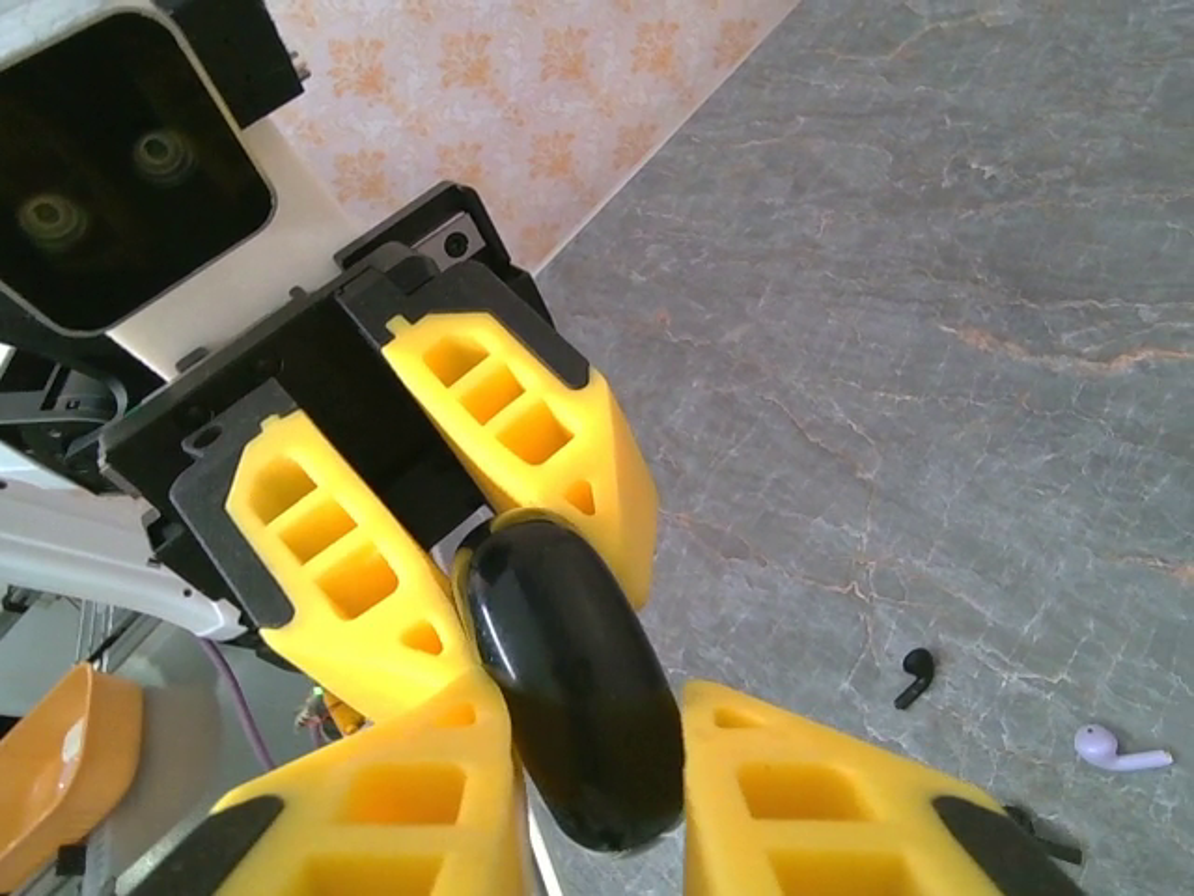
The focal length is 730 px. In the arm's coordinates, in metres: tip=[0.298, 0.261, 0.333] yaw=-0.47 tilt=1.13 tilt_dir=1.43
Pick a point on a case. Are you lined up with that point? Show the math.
Case: at (569, 689)
Spot straight below the gripper: (607, 716)
Gap right in the picture ≈ 0.002 m
Gap up in the picture ≈ 0.001 m
Picture right, in the arm's axes = (cos(yaw), sin(yaw)) = (cos(-0.47), sin(-0.47)) = (0.892, -0.453)
Picture up, in the arm's axes = (-sin(yaw), cos(yaw)) = (0.453, 0.892)
Move = gap right * picture right + gap up * picture up = 0.002 * (0.892, -0.453) + 0.001 * (0.453, 0.892) = (0.002, 0.000) m
Goal = tip + move = (0.298, 0.261) + (0.002, 0.000) = (0.300, 0.261) m
Distance to move = sqrt(0.002^2 + 0.000^2) = 0.002 m
Lined up (within 0.02 m)? 0.002 < 0.02, so yes
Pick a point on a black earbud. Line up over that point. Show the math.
Black earbud: at (916, 667)
Spot straight below the gripper: (607, 716)
Gap right in the picture ≈ -0.024 m (measured parallel to the ground, though from here the point appears right of the landing spot)
Gap up in the picture ≈ 0.080 m
Picture right, in the arm's axes = (cos(yaw), sin(yaw)) = (cos(-0.47), sin(-0.47)) = (0.892, -0.453)
Picture up, in the arm's axes = (-sin(yaw), cos(yaw)) = (0.453, 0.892)
Move = gap right * picture right + gap up * picture up = -0.024 * (0.892, -0.453) + 0.080 * (0.453, 0.892) = (0.015, 0.082) m
Goal = tip + move = (0.298, 0.261) + (0.015, 0.082) = (0.313, 0.343) m
Distance to move = sqrt(0.015^2 + 0.082^2) = 0.083 m
Lined up to begin with (within 0.02 m)? 0.083 >= 0.02, so no
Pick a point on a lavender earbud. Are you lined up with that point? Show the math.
Lavender earbud: at (1094, 745)
Spot straight below the gripper: (607, 716)
Gap right in the picture ≈ 0.040 m
Gap up in the picture ≈ 0.037 m (measured parallel to the ground, though from here the point appears below the landing spot)
Picture right, in the arm's axes = (cos(yaw), sin(yaw)) = (cos(-0.47), sin(-0.47)) = (0.892, -0.453)
Picture up, in the arm's axes = (-sin(yaw), cos(yaw)) = (0.453, 0.892)
Move = gap right * picture right + gap up * picture up = 0.040 * (0.892, -0.453) + 0.037 * (0.453, 0.892) = (0.052, 0.015) m
Goal = tip + move = (0.298, 0.261) + (0.052, 0.015) = (0.350, 0.276) m
Distance to move = sqrt(0.052^2 + 0.015^2) = 0.054 m
Lined up (within 0.02 m)? 0.054 >= 0.02, so no
